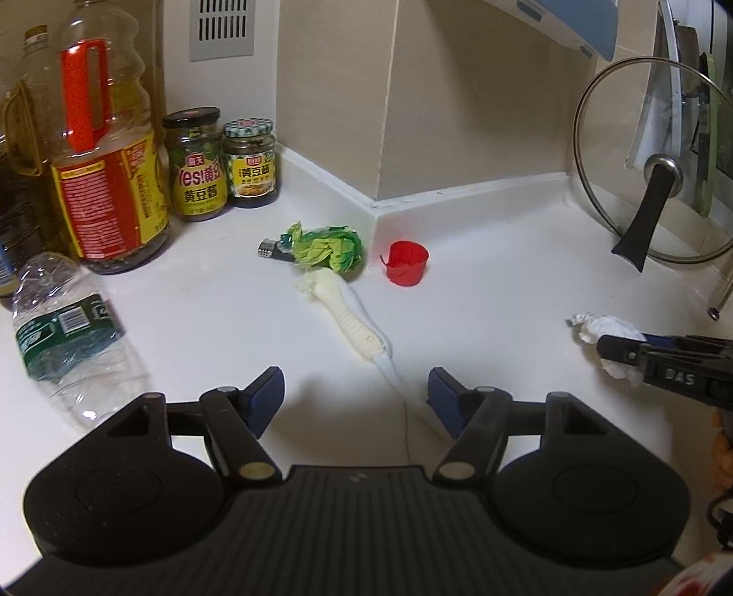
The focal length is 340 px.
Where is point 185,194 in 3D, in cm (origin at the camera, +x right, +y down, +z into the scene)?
(-19.0, -10.7, 33.3)

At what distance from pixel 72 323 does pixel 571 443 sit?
30.2 cm

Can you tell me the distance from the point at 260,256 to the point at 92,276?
0.187 meters

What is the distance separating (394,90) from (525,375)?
0.242 metres

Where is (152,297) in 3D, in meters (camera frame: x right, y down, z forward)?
(-0.180, 0.006, 0.261)

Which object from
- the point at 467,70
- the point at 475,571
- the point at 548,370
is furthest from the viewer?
the point at 467,70

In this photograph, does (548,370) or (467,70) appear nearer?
(548,370)

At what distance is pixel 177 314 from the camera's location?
0.249 metres

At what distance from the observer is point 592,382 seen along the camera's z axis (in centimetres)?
22.4

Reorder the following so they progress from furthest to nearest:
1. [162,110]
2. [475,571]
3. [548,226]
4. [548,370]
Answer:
[548,226] > [162,110] > [548,370] > [475,571]

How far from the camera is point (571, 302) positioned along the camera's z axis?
1.001ft

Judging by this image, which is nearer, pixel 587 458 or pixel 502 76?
pixel 587 458

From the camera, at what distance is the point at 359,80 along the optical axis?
25.3cm

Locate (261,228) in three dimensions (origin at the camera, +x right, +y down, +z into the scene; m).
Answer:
(-0.106, -0.068, 0.361)

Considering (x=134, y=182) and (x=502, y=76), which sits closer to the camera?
(x=134, y=182)

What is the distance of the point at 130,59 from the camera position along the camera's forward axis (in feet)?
0.645

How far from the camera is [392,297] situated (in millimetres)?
288

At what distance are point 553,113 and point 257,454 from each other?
523 millimetres

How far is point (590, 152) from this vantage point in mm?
470

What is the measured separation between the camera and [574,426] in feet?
0.251

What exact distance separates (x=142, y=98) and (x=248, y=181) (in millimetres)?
165

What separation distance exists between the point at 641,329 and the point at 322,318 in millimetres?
344

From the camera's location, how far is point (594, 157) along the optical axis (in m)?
0.466
